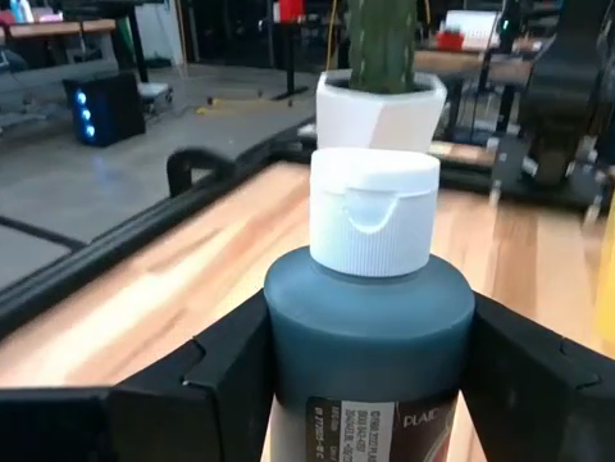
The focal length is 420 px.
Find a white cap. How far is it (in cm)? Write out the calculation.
Pixel: (374, 185)
Opposite edges: (367, 276), (376, 151)
Size in the image = √((376 − 367)² + (276 − 151)²) = 125 px
Physical size ≈ 2.5 cm
Distance from the camera = focal length × physical size / size in the image = 420 × 2.5 / 125 = 8.4 cm
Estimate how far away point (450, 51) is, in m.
1.724
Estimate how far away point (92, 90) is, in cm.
316.5
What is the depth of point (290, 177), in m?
0.572
